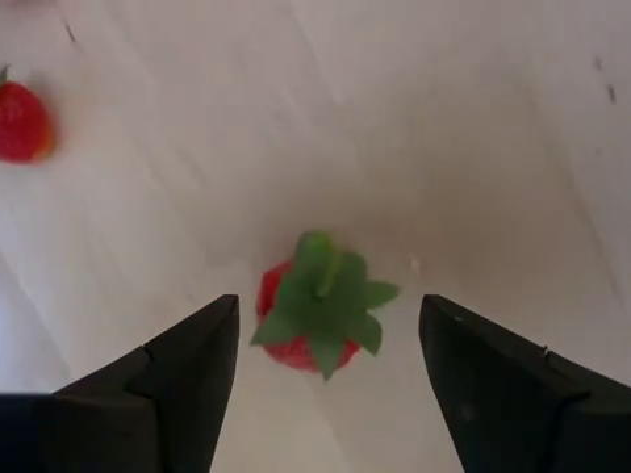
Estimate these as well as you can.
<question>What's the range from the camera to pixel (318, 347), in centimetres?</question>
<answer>11.5 cm</answer>
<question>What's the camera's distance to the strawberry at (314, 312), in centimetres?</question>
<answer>11.6 cm</answer>
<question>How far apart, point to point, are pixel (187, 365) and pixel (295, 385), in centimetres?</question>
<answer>8.2 cm</answer>
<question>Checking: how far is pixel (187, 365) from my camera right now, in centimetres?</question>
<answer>6.7 cm</answer>
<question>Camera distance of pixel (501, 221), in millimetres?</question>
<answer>116 mm</answer>
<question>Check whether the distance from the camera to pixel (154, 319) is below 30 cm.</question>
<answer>Yes</answer>
